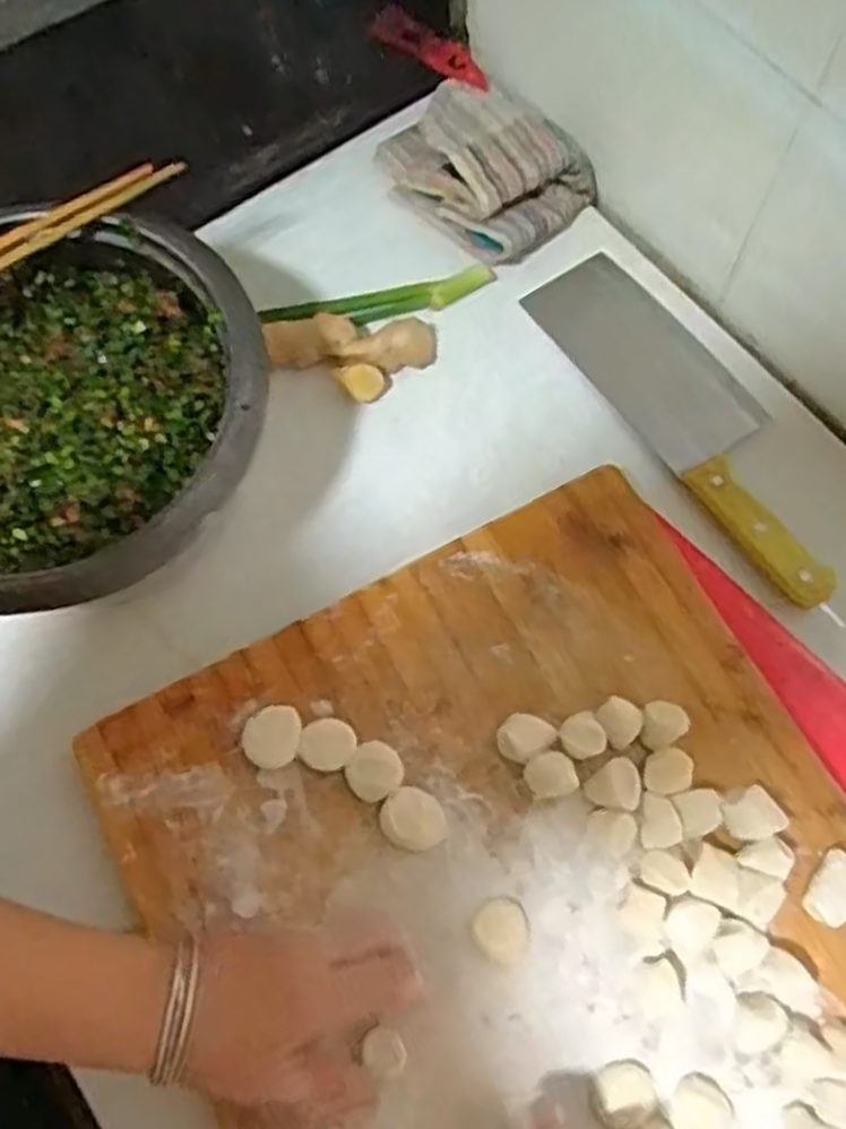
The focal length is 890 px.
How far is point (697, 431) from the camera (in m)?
0.587
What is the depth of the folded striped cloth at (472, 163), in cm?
65.9
